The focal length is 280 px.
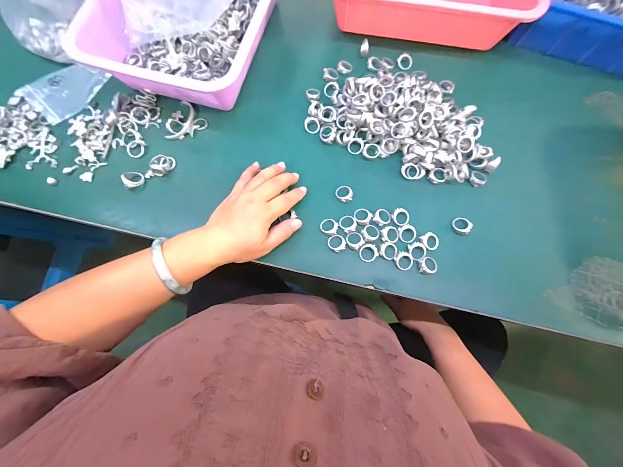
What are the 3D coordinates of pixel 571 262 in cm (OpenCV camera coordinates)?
(33.3, 3.7, 35.3)

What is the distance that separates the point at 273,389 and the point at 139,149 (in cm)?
37.0

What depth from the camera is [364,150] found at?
15.15 inches

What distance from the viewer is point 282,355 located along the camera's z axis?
0.205 metres

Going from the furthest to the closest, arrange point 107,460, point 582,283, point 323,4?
point 323,4 > point 582,283 > point 107,460

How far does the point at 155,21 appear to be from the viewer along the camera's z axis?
40.3 cm

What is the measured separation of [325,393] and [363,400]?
1.02 inches

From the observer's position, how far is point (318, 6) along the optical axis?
1.531 ft

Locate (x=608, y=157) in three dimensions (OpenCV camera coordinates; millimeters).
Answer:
(425, -109, 395)

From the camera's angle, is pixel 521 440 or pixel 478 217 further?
pixel 478 217

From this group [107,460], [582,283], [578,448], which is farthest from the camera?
[578,448]

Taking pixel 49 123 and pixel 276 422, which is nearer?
pixel 276 422

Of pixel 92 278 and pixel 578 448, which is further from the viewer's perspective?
pixel 578 448

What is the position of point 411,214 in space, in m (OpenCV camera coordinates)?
(0.132, -0.026, 0.366)

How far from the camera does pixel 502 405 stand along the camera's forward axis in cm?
34.5

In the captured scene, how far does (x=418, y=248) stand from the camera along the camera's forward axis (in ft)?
1.145

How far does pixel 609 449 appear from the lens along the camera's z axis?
1116 millimetres

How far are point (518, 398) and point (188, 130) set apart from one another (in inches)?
66.28

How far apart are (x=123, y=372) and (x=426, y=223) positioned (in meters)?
0.348

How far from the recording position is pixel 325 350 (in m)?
0.222

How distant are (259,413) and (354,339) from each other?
0.117m

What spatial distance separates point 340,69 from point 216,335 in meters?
0.408

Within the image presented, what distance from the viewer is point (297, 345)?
219mm
